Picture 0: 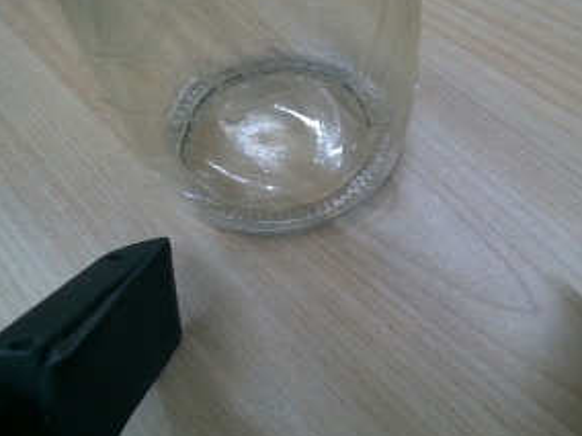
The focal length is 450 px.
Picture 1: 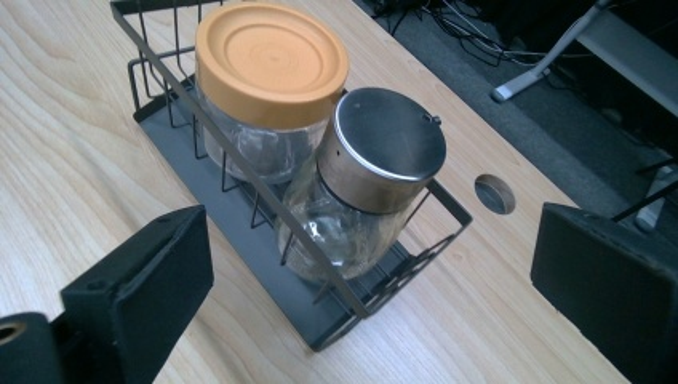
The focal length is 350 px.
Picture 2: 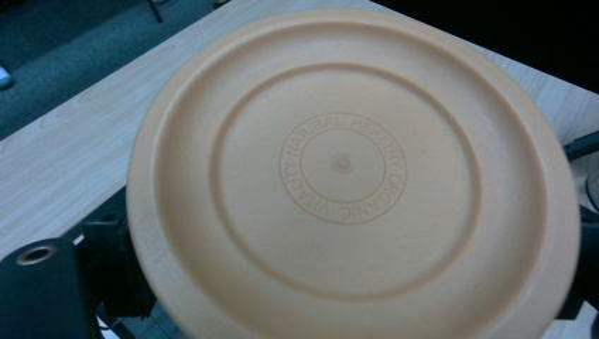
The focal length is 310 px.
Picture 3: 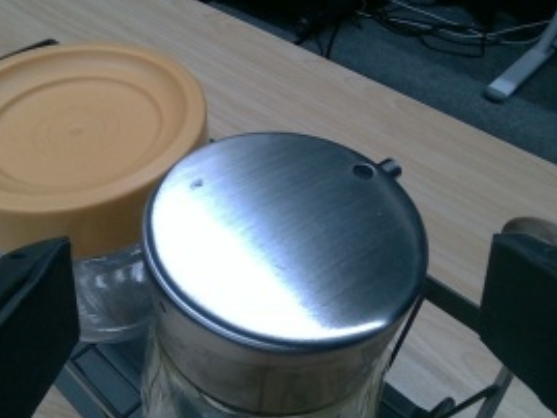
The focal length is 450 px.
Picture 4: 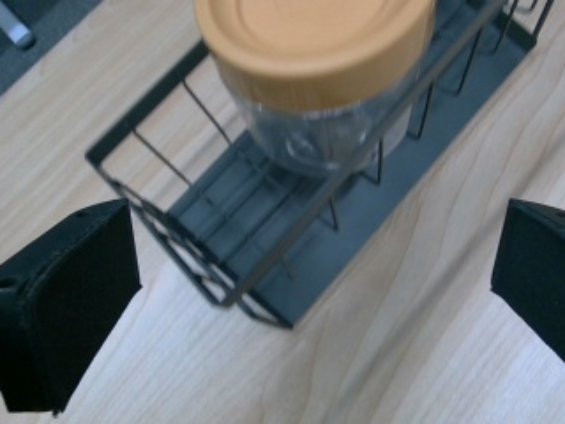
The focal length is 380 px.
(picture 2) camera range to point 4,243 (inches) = 11
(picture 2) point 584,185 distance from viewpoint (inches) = 12
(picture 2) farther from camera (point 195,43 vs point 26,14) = point 26,14
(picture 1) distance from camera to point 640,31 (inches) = 59
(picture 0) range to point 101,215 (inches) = 5
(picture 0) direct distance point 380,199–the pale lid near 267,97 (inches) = 2
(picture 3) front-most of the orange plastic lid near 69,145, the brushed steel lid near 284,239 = brushed steel lid
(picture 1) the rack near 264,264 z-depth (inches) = 10
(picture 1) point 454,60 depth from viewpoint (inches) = 66
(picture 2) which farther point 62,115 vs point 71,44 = point 71,44
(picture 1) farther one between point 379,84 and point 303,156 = point 379,84
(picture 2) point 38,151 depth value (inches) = 13
